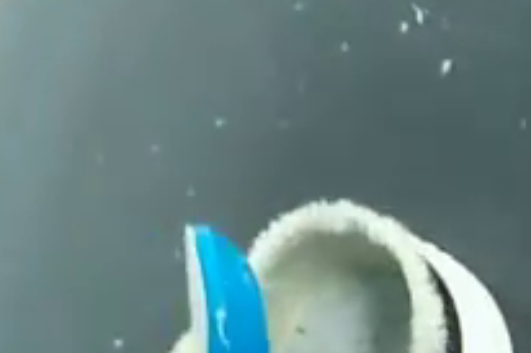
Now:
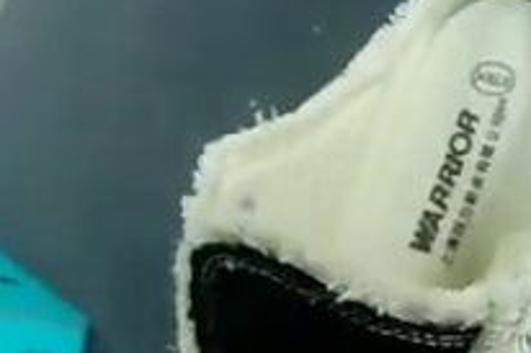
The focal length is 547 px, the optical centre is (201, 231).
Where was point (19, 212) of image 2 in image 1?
out of view
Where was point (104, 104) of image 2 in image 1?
[1, 298]
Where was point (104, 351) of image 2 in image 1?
out of view
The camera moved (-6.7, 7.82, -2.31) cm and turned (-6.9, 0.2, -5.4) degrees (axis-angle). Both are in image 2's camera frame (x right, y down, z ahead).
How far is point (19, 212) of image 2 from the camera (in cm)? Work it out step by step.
Match in image 1: out of view, so can't triangulate
Depth by eye ≈ 41.5 cm
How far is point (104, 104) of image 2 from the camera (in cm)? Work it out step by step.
Match in image 1: (1, 298)
Lens distortion: too large to triangulate
Depth by eye ≈ 36.5 cm
